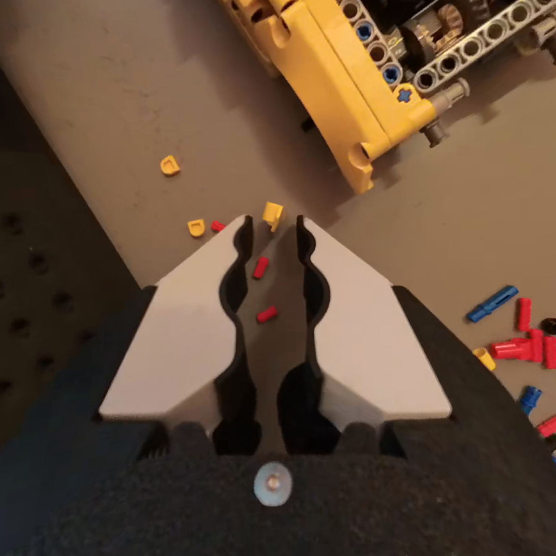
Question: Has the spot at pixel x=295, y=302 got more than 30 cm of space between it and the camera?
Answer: No

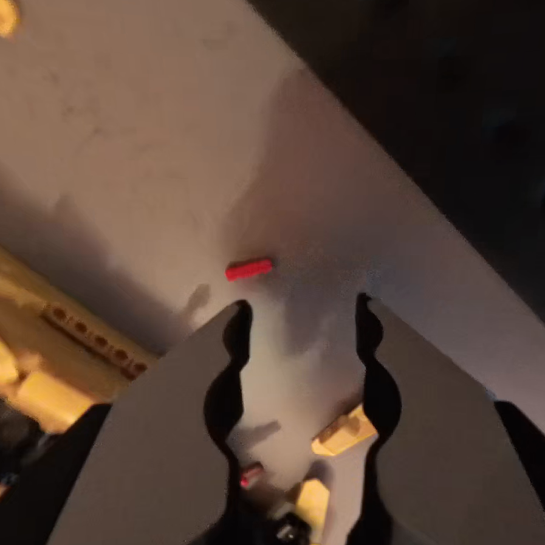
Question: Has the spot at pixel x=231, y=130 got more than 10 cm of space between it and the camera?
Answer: Yes

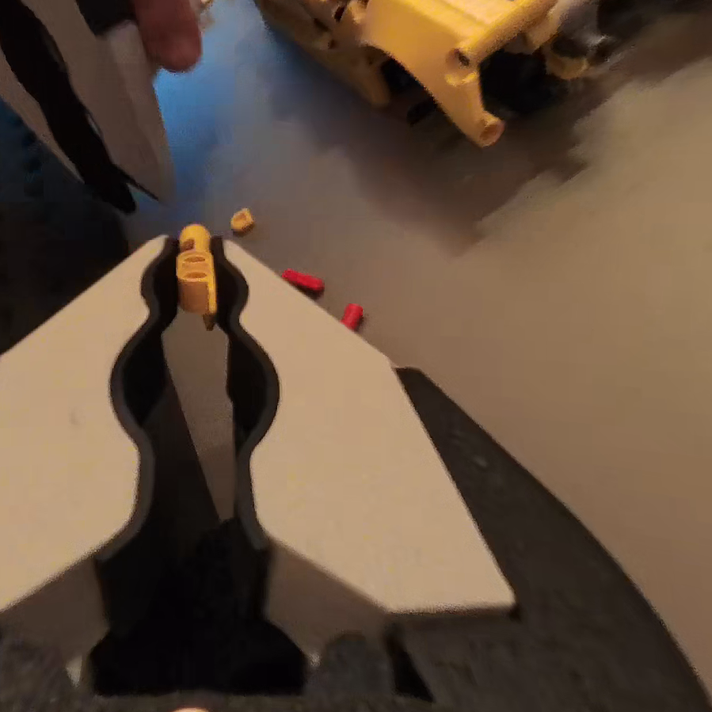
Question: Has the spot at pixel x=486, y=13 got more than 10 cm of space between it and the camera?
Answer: Yes

